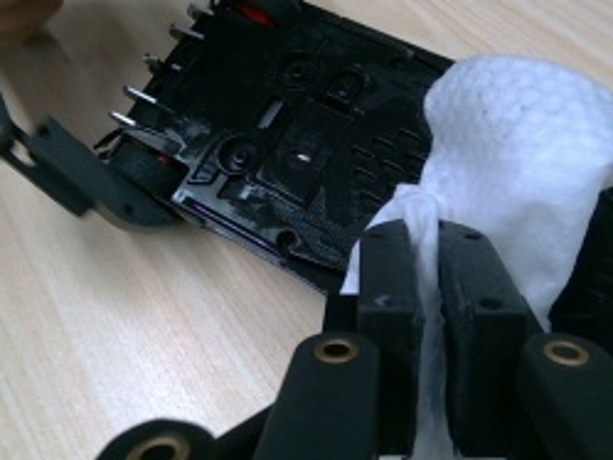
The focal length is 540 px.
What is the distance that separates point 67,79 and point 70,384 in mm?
125

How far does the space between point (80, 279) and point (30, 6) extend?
9.6 centimetres

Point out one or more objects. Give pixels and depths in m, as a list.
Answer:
- white wipe (528,141): 0.087 m

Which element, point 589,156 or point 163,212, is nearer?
point 589,156

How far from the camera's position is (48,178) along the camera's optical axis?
14.4 cm

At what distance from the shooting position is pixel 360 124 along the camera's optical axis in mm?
130

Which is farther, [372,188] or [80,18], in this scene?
[80,18]

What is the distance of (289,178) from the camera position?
5.12 inches

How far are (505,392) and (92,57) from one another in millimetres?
210

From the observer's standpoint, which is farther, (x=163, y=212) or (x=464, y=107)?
(x=163, y=212)

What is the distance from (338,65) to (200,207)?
5.0 cm

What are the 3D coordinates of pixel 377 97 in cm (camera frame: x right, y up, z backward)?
(1.8, 3.3, -13.1)

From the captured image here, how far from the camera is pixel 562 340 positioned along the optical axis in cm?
6.5

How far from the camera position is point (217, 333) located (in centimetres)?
14.8

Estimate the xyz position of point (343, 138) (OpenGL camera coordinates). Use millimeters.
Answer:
(9, 22, -130)

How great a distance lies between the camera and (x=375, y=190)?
116 mm

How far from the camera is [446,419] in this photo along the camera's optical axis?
8.0 cm

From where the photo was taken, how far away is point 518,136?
0.09 m
